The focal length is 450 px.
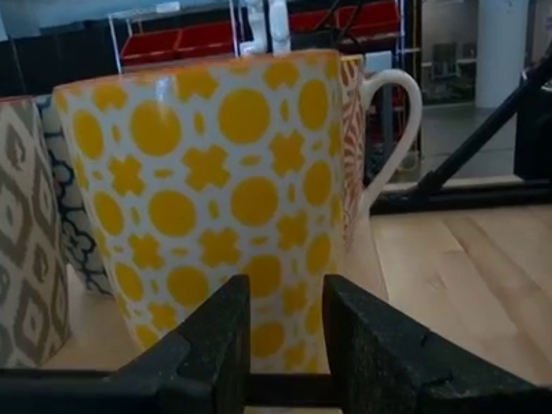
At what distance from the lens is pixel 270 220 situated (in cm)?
11.0

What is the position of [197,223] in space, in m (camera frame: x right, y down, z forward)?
(-0.019, 0.004, 0.106)

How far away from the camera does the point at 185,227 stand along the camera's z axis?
0.350 feet

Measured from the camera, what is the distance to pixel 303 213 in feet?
0.382

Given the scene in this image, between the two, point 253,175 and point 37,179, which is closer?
point 253,175

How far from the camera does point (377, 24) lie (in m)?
3.552

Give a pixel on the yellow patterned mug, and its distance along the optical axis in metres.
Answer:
[211,204], 0.105 metres

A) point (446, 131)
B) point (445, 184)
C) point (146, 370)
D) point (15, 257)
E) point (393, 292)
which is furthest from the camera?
point (446, 131)

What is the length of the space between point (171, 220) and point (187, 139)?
20mm

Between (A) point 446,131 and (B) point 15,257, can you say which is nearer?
(B) point 15,257

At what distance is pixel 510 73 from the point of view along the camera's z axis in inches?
202.95

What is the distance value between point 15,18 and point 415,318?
20.050 ft

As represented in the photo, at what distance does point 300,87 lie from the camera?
4.24 inches

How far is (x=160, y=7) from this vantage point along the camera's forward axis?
507.9cm

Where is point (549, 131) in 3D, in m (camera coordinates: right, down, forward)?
(0.428, -0.118, 0.718)

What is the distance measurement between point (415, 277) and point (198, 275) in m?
0.467

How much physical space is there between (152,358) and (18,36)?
242.56 inches

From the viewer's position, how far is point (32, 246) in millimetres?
167
